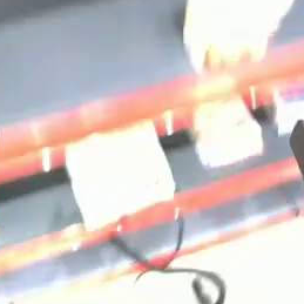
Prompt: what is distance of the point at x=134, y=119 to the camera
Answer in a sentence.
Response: Along the camera's viewing axis, the point at x=134, y=119 is 39.4 centimeters out.

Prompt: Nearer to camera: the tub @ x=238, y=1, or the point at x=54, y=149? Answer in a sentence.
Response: Comparing how far the tub @ x=238, y=1 and the point at x=54, y=149 are from the camera, the nearer is the tub @ x=238, y=1.

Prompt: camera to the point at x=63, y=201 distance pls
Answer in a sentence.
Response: The point at x=63, y=201 sits 76.8 centimeters from the camera.

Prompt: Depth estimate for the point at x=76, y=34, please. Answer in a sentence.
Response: Seen from the camera, the point at x=76, y=34 lies at a depth of 42.6 centimeters.

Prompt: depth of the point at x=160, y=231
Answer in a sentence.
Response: The distance from the camera to the point at x=160, y=231 is 114.2 centimeters.

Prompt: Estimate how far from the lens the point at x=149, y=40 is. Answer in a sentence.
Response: The distance between the lens and the point at x=149, y=40 is 42.2 centimeters.

